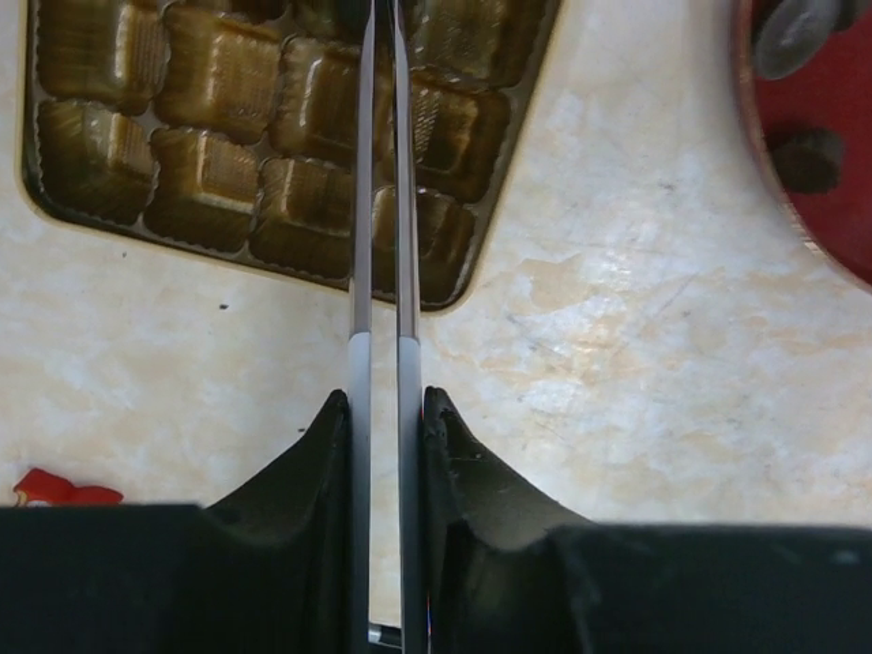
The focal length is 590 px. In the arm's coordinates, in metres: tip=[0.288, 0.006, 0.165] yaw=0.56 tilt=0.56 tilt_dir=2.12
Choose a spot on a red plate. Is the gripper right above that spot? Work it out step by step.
Red plate: pixel (871, 91)
Spot straight below the gripper: (388, 274)
Gap right in the picture ≈ 0.212 m
Gap up in the picture ≈ 0.086 m
Picture right, in the arm's axes = (cos(yaw), sin(yaw)) = (cos(0.56), sin(0.56)) = (0.847, 0.531)
Picture up, in the arm's axes = (-sin(yaw), cos(yaw)) = (-0.531, 0.847)
Move = gap right · picture right + gap up · picture up = 0.212 · (0.847, 0.531) + 0.086 · (-0.531, 0.847) = (0.134, 0.185) m
Goal = tip + move = (0.288, 0.006) + (0.134, 0.185) = (0.422, 0.191) m
Length of the move = √(0.134² + 0.185²) = 0.228 m
Lined up (within 0.02 m)? 0.228 ≥ 0.02, so no
